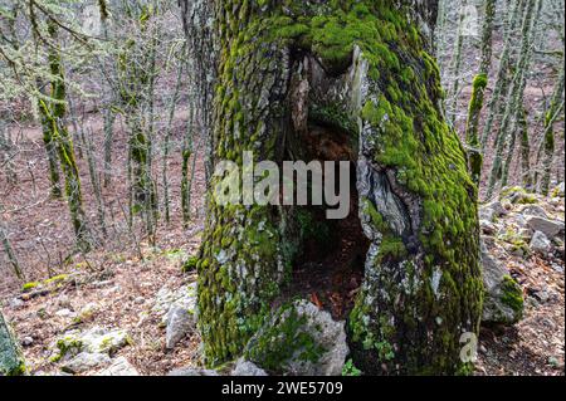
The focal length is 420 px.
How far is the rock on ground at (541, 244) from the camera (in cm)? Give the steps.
Edges: (530, 239), (551, 248)
True size ≈ 21.4 cm
Size in pixels = sqrt((551 - 530)^2 + (248 - 239)^2) = 23 px
Depth = focal length * true size / size in pixels = 420 * 21.4 / 23 = 390.8 cm
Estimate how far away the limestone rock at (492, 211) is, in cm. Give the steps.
Edges: (478, 211), (506, 211)
True size ≈ 34.0 cm
Size in pixels = 506 - 478 = 28 px
Depth = focal length * true size / size in pixels = 420 * 34.0 / 28 = 510.0 cm
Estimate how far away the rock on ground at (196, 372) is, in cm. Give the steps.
Edges: (166, 373), (219, 373)
True size ≈ 33.6 cm
Size in pixels = 219 - 166 = 53 px
Depth = focal length * true size / size in pixels = 420 * 33.6 / 53 = 266.3 cm
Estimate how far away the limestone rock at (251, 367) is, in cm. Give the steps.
Edges: (230, 373), (268, 374)
True size ≈ 23.9 cm
Size in pixels = sqrt((268 - 230)^2 + (374 - 373)^2) = 38 px
Depth = focal length * true size / size in pixels = 420 * 23.9 / 38 = 264.2 cm
